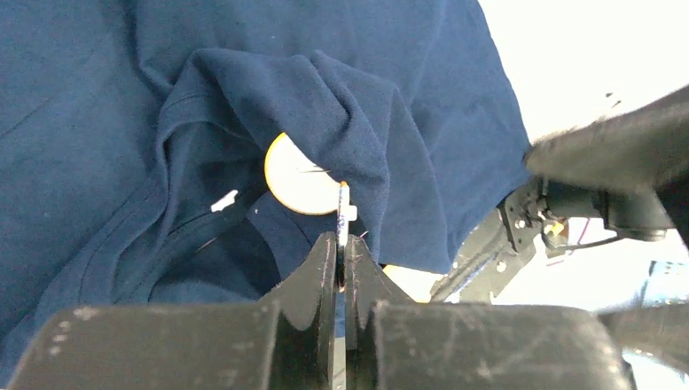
Weighing the spot at (82, 98) against the spot at (678, 196) for camera distance, the nearer is the spot at (678, 196).
Weighing the spot at (91, 143) against the spot at (614, 9) for camera distance, the nearer is the spot at (91, 143).
In camera coordinates, the spot at (112, 81) has a depth of 206 millimetres.
The 3D distance between the spot at (82, 98) and the spot at (91, 143) comes to 23 millimetres.
The range from the camera to the spot at (150, 189) is 210 millimetres.
The spot at (90, 68) is at a depth of 200 millimetres.
